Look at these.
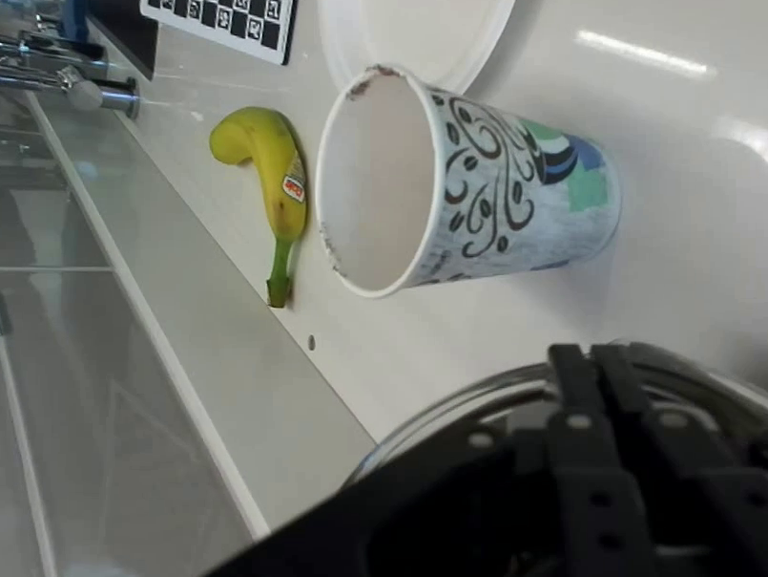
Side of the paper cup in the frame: right.
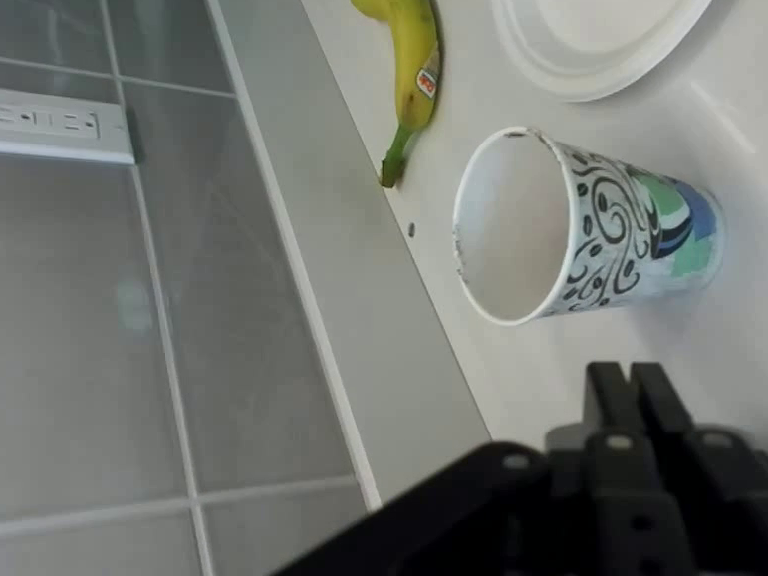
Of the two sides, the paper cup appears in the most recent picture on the right.
